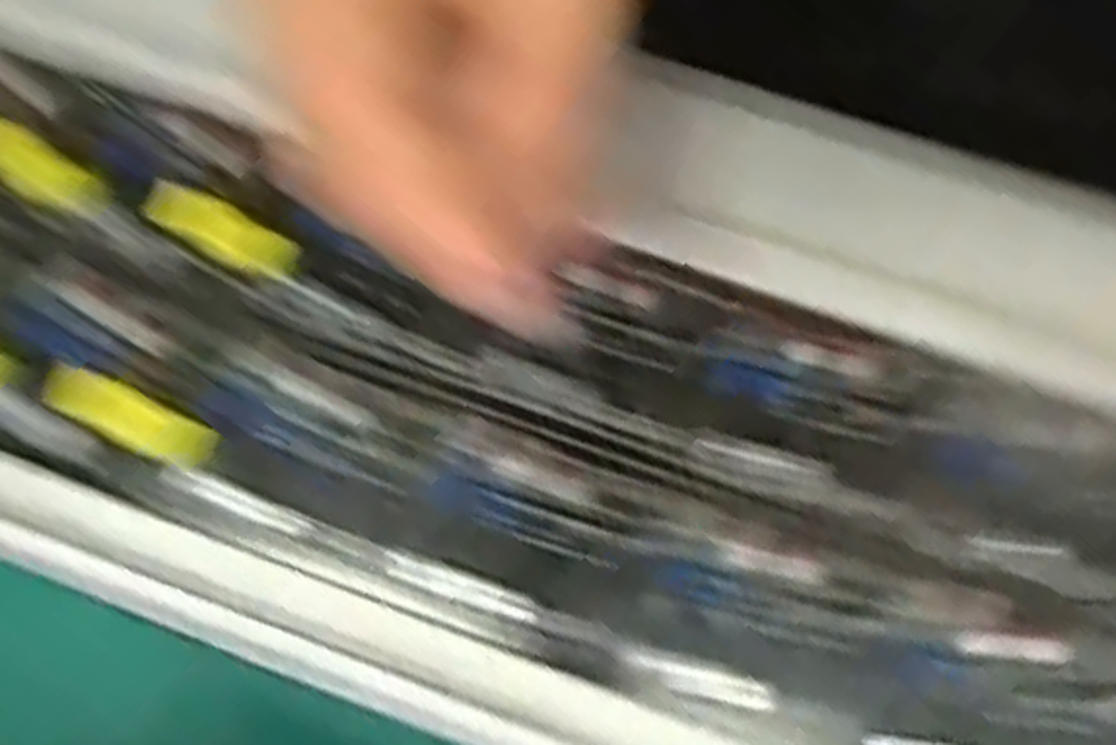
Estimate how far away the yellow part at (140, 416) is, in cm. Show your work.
Edge pixels: (47, 374), (207, 460)
Physical size ≈ 4.1 cm
Size in the image = √((207 − 47)² + (460 − 374)²) = 182 px
Focal length ≈ 1200 px
Depth = focal length × physical size / size in the image = 1200 × 4.1 / 182 = 27.0 cm
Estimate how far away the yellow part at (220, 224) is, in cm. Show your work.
Edge pixels: (151, 189), (288, 273)
Physical size ≈ 3.7 cm
Size in the image = √((288 − 151)² + (273 − 189)²) = 161 px
Depth = focal length × physical size / size in the image = 1200 × 3.7 / 161 = 27.6 cm
